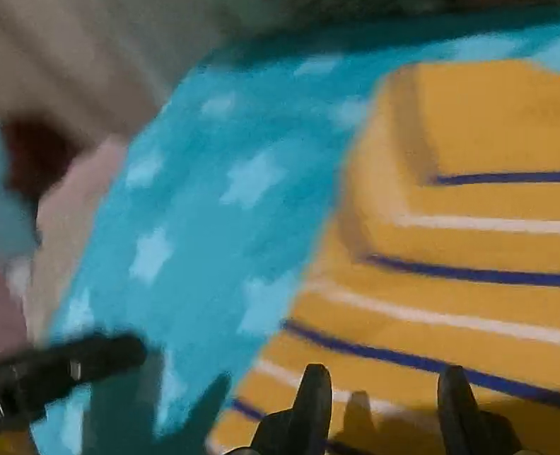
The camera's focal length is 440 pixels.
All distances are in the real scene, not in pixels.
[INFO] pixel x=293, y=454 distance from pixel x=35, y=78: 101.6 cm
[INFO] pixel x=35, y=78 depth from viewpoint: 82.8 cm
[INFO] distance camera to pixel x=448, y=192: 17.2 cm
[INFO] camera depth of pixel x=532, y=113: 17.3 cm
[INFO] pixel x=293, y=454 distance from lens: 7.7 cm
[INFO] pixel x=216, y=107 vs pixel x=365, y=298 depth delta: 22.8 cm
